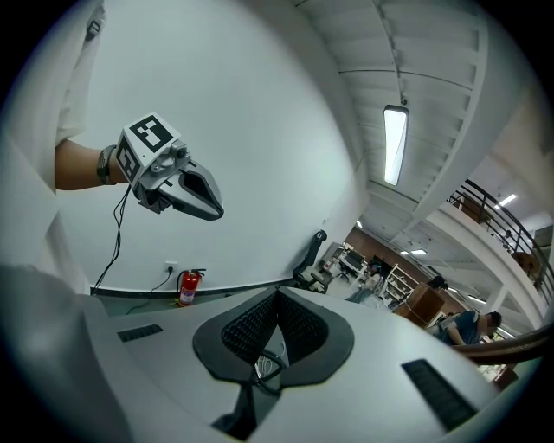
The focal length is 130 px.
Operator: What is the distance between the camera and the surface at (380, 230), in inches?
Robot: The depth is 180.6 in.
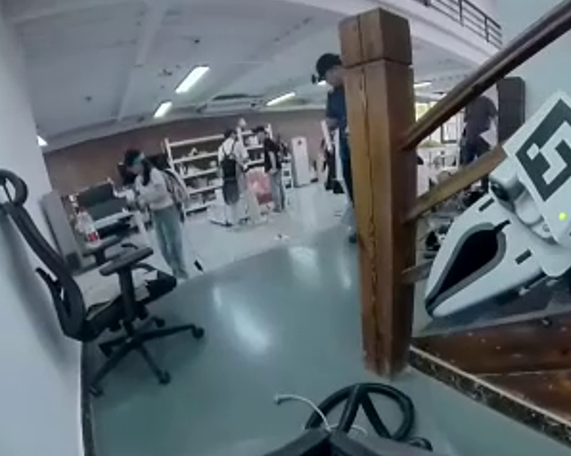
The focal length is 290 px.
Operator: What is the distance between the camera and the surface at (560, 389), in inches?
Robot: The depth is 22.1 in.
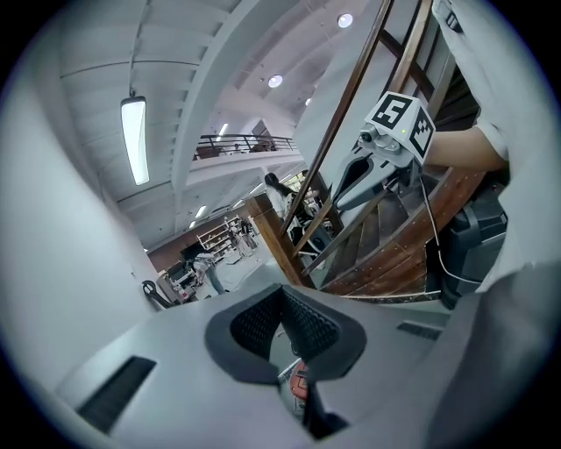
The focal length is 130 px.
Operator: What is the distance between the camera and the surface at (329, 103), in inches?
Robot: The depth is 57.9 in.
